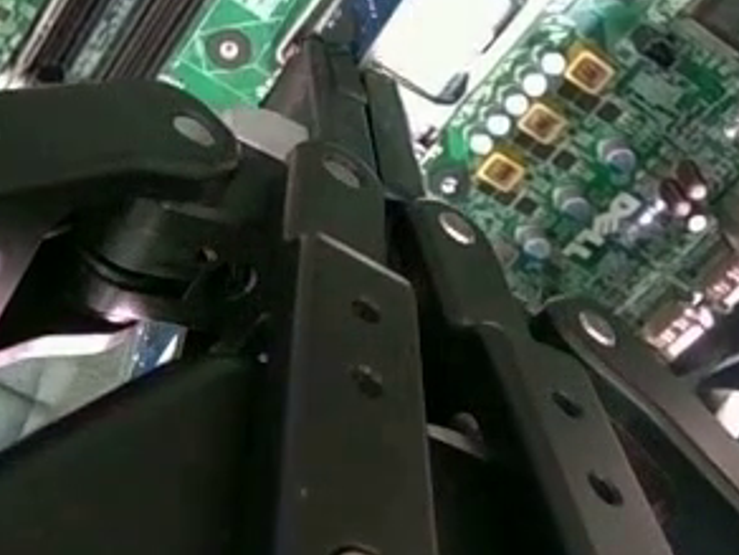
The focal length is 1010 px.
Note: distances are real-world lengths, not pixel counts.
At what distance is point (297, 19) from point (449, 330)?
0.169 metres

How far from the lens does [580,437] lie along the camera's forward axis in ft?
0.307

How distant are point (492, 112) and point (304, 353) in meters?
0.206

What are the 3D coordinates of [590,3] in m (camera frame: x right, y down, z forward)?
(0.058, -0.072, 0.264)

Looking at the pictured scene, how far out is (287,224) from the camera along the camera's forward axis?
104 millimetres

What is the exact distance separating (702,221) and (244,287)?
21.4cm

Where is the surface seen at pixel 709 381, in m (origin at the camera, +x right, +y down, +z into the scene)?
(0.085, 0.025, 0.266)

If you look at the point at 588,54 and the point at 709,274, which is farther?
the point at 709,274

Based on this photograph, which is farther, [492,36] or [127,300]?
[492,36]

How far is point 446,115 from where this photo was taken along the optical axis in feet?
0.903

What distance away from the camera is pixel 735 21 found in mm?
267

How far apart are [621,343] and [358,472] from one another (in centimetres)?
6.0

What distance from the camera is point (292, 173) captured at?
0.381 feet

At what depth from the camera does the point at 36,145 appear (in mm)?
94

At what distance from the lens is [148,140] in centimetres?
10.5

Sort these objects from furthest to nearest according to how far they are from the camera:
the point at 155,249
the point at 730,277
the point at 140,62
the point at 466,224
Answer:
the point at 730,277, the point at 140,62, the point at 466,224, the point at 155,249

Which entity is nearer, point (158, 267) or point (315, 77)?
point (158, 267)

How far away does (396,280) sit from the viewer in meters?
0.102

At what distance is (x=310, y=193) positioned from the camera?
111 mm

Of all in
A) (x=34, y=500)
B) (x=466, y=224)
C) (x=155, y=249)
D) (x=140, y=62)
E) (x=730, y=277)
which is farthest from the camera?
(x=730, y=277)

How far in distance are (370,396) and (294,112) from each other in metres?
0.075

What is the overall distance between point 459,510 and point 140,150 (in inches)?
1.87

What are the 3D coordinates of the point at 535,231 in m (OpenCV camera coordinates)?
(0.049, -0.014, 0.305)
